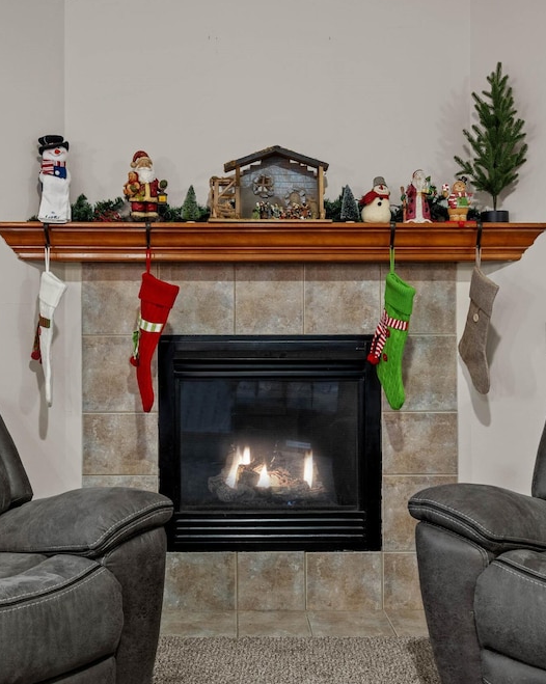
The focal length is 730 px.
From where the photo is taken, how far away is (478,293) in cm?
264

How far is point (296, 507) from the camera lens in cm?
288

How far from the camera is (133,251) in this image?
2695mm

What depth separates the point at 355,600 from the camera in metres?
2.82

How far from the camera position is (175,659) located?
7.58ft

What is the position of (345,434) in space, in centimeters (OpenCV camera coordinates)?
(29, 37, 290)

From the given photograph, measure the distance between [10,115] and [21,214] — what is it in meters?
0.37

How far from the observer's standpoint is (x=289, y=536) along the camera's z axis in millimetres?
2838

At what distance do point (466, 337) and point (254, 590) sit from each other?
126 cm

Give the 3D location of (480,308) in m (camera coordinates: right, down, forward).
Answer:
(0.75, -0.12, 2.64)

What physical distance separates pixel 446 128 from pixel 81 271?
155cm

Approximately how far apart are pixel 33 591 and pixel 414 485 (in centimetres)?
163

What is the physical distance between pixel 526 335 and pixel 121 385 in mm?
1569

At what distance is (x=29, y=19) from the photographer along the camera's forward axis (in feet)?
9.04

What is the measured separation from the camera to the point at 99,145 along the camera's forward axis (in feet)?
9.33

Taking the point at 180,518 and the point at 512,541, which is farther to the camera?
the point at 180,518

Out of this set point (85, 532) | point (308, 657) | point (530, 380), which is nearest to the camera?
point (85, 532)

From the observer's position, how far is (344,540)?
2.84 meters

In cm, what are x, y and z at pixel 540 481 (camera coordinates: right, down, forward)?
(81, 42, 221)

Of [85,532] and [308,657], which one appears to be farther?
[308,657]

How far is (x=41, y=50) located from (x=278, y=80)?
3.03 feet

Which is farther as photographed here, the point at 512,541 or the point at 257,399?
the point at 257,399

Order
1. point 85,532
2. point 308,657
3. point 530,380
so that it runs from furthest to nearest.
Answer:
point 530,380 > point 308,657 > point 85,532
